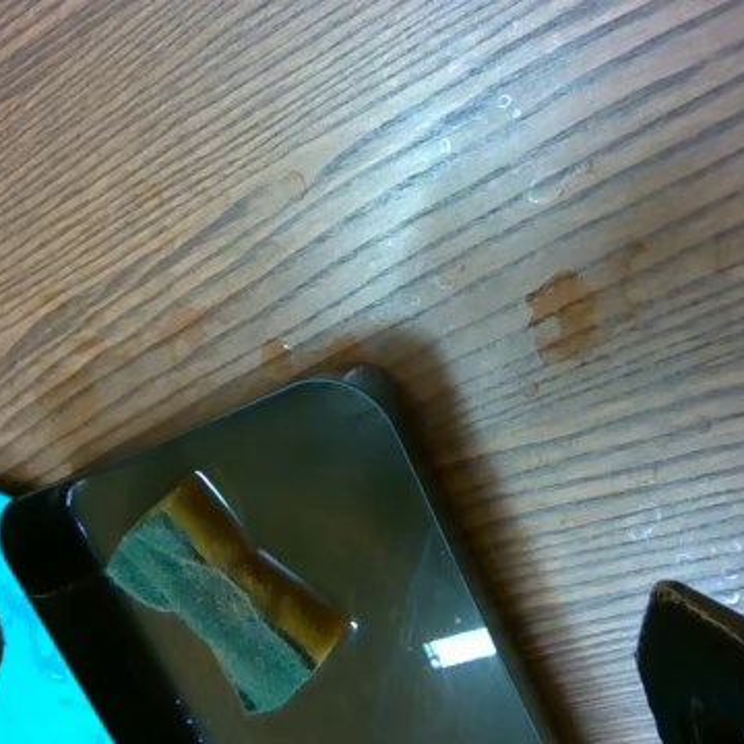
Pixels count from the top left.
Quick check: fingertips to the sponge, along the approach axis, how far?
A. 0.255 m
B. 0.074 m
C. 0.137 m
Answer: C.
Give the lateral move that would center the gripper on the sponge.
A. left by 0.052 m
B. right by 0.052 m
Answer: A.
